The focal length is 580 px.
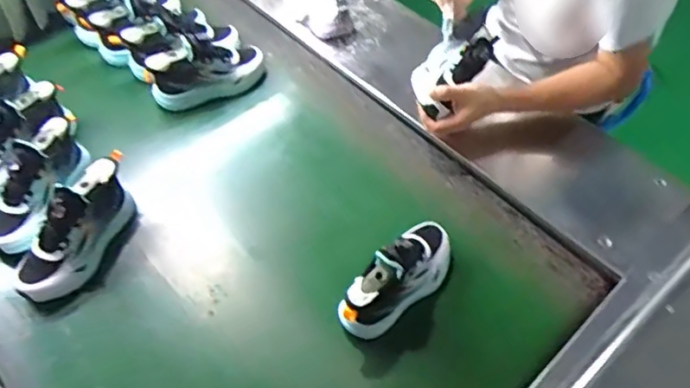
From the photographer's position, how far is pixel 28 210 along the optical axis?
89.1 centimetres

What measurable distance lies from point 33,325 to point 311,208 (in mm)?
509

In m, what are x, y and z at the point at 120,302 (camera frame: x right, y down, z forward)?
(-0.333, 0.161, 0.857)

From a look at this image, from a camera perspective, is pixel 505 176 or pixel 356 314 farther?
pixel 505 176

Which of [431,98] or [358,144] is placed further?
[358,144]

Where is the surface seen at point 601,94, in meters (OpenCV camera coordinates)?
(0.458, -0.177, 1.031)

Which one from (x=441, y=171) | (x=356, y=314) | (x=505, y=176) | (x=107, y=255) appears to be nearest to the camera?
(x=356, y=314)

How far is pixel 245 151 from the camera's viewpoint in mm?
1148

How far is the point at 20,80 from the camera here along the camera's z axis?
3.646ft

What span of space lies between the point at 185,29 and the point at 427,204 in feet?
1.894

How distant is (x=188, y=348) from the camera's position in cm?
82.1

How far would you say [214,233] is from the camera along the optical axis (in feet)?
3.665

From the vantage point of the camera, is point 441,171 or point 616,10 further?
point 441,171

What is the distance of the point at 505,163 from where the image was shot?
119.2 cm

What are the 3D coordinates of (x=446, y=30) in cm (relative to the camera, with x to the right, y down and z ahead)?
(19.1, -30.6, 108.2)

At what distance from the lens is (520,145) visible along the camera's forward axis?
104.9 cm

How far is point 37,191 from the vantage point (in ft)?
2.962

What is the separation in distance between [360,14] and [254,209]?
51.7 centimetres

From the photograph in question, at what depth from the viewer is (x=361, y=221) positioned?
3.613ft

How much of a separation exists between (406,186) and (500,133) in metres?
0.192

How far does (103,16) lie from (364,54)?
53.1cm

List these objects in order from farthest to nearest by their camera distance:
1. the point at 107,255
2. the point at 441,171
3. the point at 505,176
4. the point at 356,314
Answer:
the point at 505,176 > the point at 441,171 > the point at 107,255 > the point at 356,314

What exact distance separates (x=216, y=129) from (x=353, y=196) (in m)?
0.302
